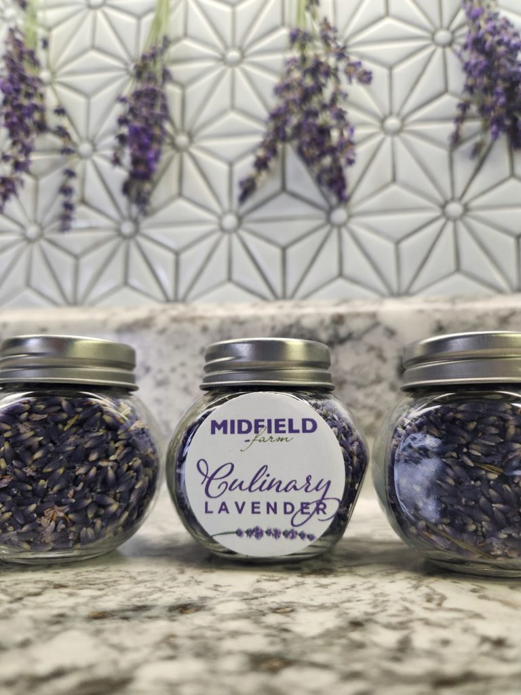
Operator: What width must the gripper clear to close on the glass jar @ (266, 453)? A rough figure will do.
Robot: 6 cm
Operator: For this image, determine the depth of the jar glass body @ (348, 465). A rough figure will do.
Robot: 24 cm
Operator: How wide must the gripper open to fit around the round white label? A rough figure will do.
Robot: 5 cm
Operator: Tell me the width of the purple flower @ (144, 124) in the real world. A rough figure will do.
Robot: 2 cm
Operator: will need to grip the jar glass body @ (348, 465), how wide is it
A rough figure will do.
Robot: 6 cm
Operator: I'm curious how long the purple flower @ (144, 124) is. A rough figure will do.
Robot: 8 cm
